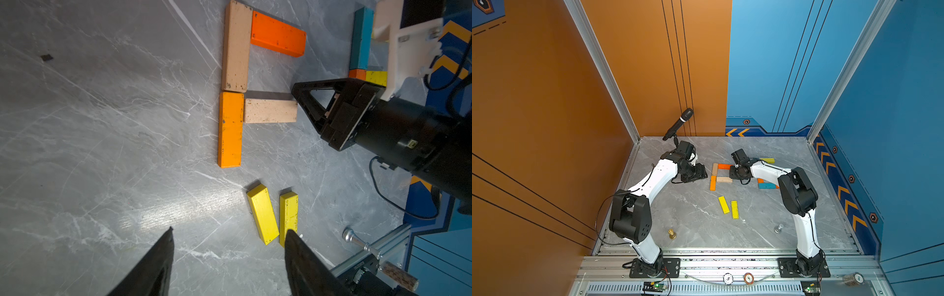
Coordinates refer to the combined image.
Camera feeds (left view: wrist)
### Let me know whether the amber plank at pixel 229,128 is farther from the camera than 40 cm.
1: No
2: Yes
1

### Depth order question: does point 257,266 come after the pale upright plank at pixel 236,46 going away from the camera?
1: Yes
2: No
1

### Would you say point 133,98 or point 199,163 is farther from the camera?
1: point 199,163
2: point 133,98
1

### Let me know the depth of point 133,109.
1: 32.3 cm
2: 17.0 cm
2

